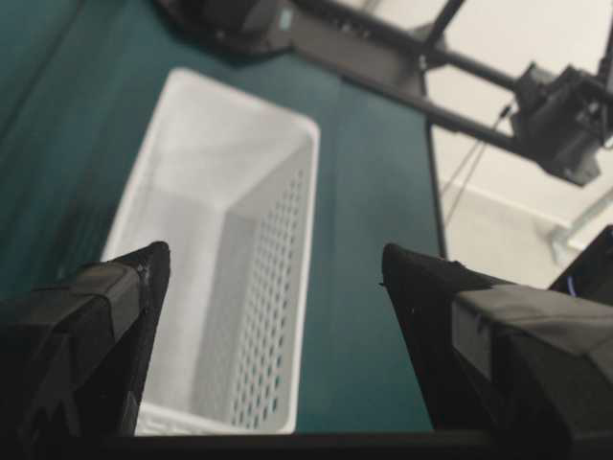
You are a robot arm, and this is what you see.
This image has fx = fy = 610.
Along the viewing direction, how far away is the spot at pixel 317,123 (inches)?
29.1 inches
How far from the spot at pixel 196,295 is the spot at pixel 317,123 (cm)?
29.5 centimeters
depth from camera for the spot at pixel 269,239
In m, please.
0.548 meters
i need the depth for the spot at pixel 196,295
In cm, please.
54.0 centimeters
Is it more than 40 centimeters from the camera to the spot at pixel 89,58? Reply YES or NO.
YES
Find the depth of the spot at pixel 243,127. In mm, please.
543 millimeters
